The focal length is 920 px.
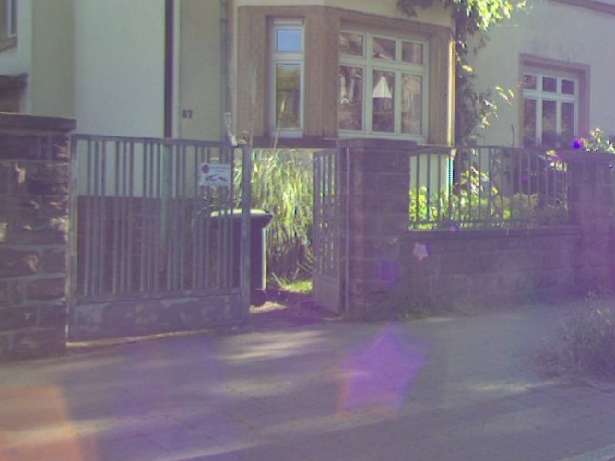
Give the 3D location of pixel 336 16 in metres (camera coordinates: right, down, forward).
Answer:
(0.44, -3.03, 13.48)

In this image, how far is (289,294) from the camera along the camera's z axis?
11.2 metres

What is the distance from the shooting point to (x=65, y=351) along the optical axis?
7.74 metres

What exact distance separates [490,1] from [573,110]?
4.50 m

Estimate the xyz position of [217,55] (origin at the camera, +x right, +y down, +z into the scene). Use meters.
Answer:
(-1.28, -2.48, 13.89)

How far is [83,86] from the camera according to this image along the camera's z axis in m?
16.8

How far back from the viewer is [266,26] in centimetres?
1364

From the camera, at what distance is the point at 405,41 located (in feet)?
52.1

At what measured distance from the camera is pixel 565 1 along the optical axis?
58.6ft

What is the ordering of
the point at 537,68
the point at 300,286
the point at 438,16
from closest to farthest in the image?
1. the point at 300,286
2. the point at 438,16
3. the point at 537,68

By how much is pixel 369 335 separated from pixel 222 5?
7153mm

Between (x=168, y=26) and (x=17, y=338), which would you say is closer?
(x=17, y=338)

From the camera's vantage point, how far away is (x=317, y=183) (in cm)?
1047

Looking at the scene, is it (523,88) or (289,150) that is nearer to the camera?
(289,150)

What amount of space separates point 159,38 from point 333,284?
19.4 ft

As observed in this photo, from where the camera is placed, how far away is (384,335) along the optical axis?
837cm

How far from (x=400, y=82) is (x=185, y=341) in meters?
10.8

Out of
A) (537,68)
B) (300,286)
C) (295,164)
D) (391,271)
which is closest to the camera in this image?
(391,271)

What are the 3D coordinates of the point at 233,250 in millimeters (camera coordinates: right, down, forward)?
(-639, 170, 8730)

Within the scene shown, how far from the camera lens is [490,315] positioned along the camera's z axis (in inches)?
367

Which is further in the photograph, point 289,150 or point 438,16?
point 438,16

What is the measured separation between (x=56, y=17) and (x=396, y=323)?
10.6 metres

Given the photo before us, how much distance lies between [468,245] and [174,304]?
11.0 feet
